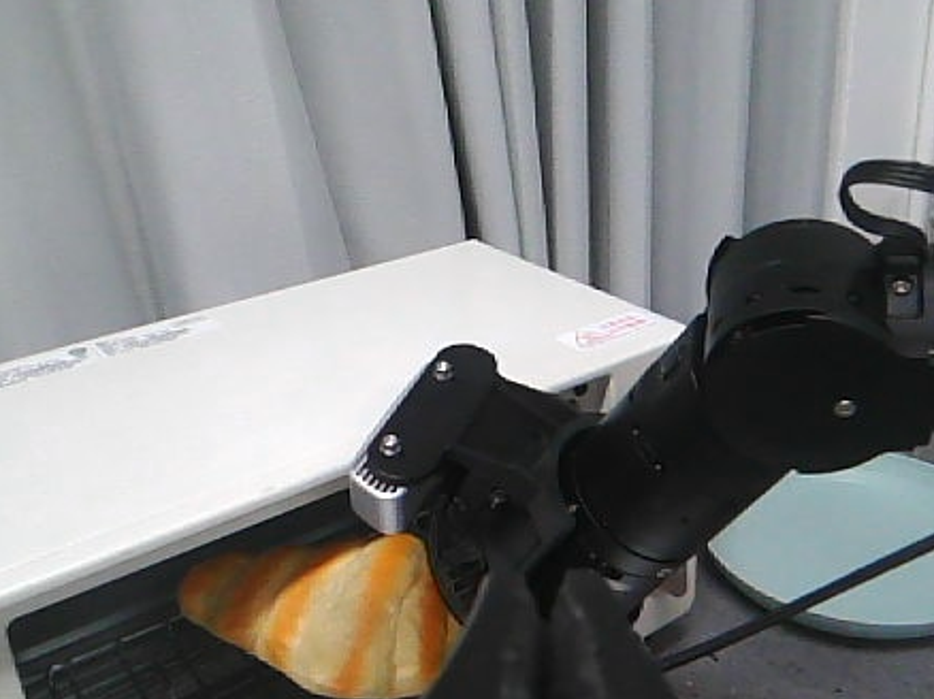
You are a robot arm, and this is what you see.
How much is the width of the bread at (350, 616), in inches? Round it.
It's about 3 inches across.
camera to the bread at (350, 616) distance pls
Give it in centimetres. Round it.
46 centimetres.
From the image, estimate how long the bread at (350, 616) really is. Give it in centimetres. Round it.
Somewhere around 11 centimetres.
